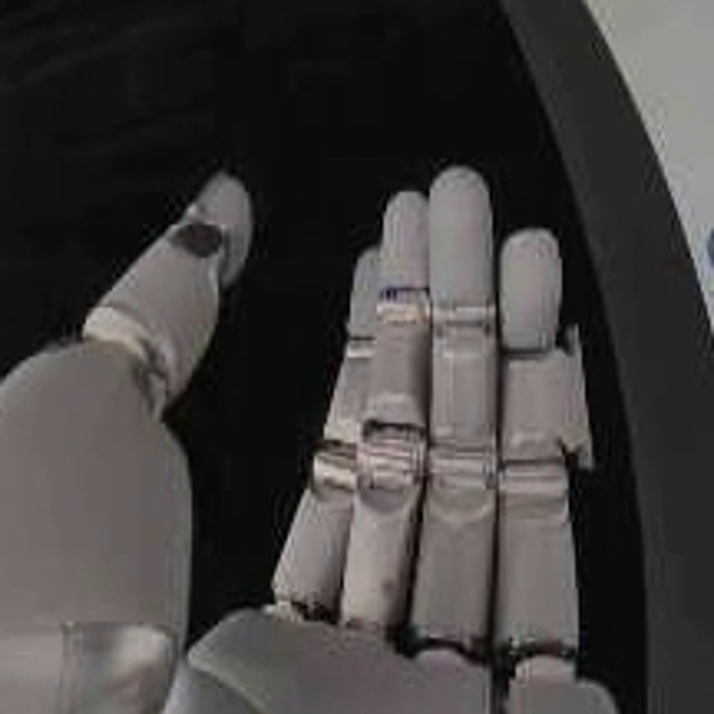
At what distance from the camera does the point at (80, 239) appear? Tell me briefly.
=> About 29.5 inches.
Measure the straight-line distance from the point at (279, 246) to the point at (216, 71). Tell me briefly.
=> Looks like 15.0 inches.
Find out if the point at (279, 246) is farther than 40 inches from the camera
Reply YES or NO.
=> NO.
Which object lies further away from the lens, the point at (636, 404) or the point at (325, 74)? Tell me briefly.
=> Looks like the point at (325, 74).
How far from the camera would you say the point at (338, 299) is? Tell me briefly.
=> 26.0 inches from the camera.
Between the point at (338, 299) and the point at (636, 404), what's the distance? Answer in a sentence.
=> My estimate is 17.1 inches.
